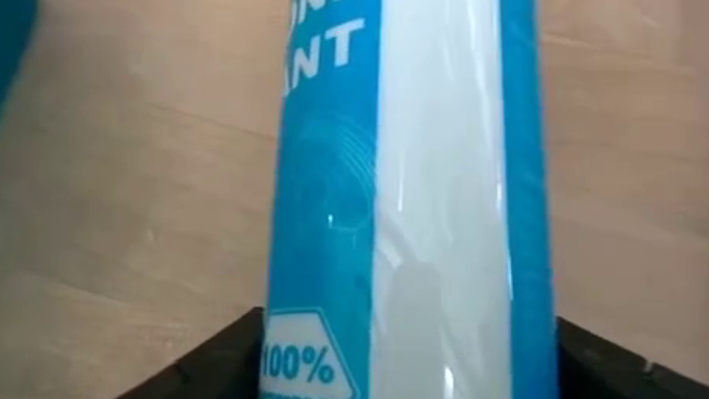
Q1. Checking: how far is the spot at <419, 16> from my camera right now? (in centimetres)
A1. 7.6 cm

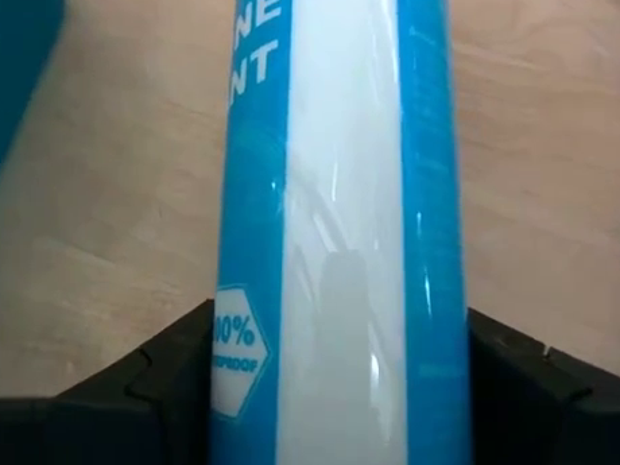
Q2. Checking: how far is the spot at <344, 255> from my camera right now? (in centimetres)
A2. 6.6 cm

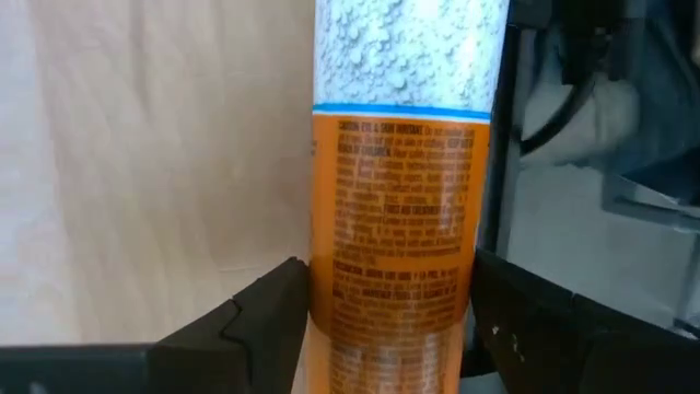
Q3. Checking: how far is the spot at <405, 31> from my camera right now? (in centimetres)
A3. 6.9 cm

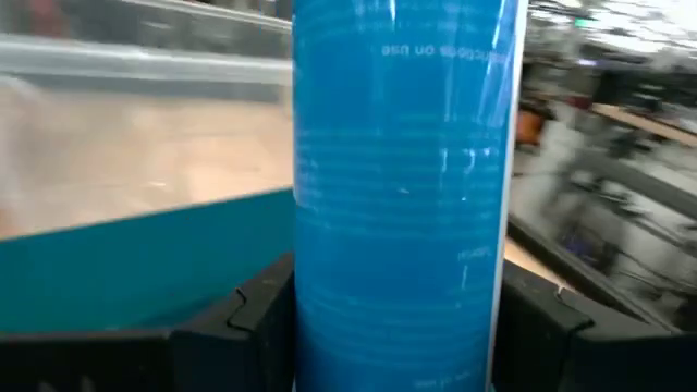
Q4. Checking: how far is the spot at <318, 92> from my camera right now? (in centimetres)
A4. 6.5 cm

